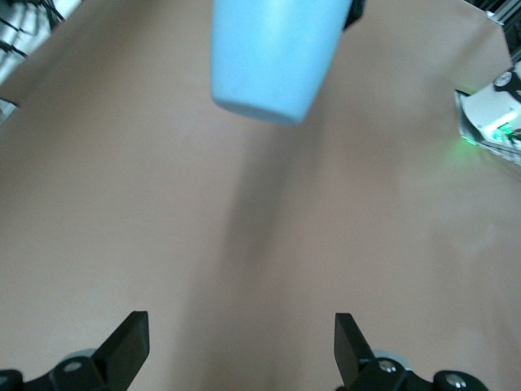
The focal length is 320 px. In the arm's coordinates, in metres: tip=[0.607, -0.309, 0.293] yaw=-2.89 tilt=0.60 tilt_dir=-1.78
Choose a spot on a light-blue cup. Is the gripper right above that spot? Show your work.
Light-blue cup: at (273, 46)
Going straight down, the gripper lands at: (192, 337)
Offset right in the picture ≈ 0.005 m
Offset up in the picture ≈ 0.145 m
Picture right, in the arm's axes = (cos(yaw), sin(yaw)) = (cos(-2.89), sin(-2.89)) = (-0.969, -0.249)
Picture up, in the arm's axes = (-sin(yaw), cos(yaw)) = (0.249, -0.969)
Move = offset right × picture right + offset up × picture up = 0.005 × (-0.969, -0.249) + 0.145 × (0.249, -0.969) = (0.031, -0.142) m
Goal = tip + move = (0.607, -0.309) + (0.031, -0.142) = (0.638, -0.451) m
Length of the move = √(0.031² + (-0.142)²) = 0.145 m
Lined up (within 0.02 m)? 0.145 ≥ 0.02, so no
